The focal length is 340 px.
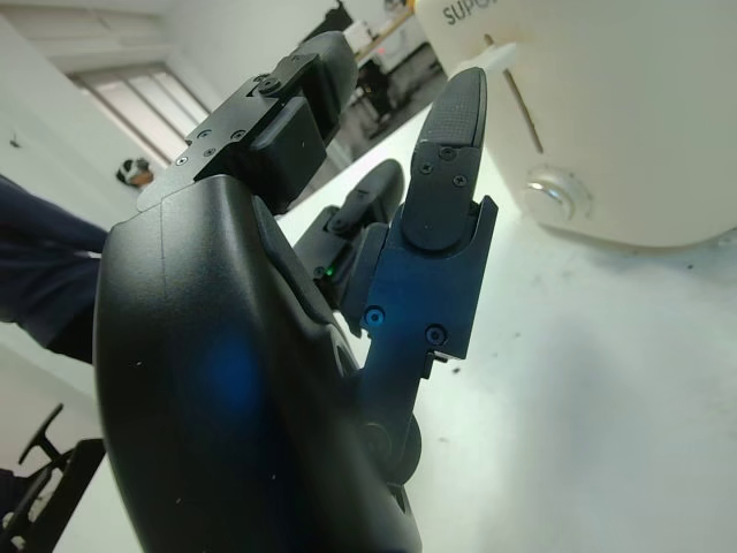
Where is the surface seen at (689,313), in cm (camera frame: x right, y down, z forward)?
(13.4, 1.9, 13.8)

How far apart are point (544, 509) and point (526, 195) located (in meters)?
0.139

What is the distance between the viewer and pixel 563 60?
0.125 m

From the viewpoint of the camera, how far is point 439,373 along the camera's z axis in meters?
0.196

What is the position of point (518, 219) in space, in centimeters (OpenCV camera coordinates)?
(11.2, -3.3, 24.2)

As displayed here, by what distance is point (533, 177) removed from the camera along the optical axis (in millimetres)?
175

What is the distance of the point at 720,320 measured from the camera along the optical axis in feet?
0.425

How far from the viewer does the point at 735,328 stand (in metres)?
0.124

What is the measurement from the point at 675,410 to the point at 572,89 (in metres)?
0.124

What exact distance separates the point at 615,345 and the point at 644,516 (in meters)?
0.065

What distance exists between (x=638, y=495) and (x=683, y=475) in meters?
0.016

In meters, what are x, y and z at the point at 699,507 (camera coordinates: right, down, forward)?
(0.105, 0.074, 0.100)

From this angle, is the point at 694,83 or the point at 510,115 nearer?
the point at 694,83

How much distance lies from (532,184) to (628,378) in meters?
0.096

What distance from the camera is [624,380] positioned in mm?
136

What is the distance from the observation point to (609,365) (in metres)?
0.143

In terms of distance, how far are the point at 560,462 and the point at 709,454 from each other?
4.7 centimetres

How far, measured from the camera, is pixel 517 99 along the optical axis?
0.153 metres

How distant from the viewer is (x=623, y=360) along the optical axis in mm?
141
